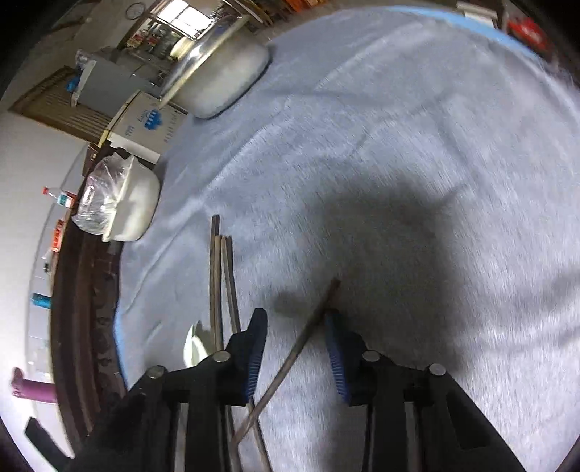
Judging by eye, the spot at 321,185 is 14.9 cm from the camera.
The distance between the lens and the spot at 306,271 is 14.1 cm.
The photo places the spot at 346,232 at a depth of 13.1 cm.
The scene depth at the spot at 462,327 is 8.2 cm.
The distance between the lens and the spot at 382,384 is 6.4 cm.
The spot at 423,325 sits 9.4 cm from the camera.
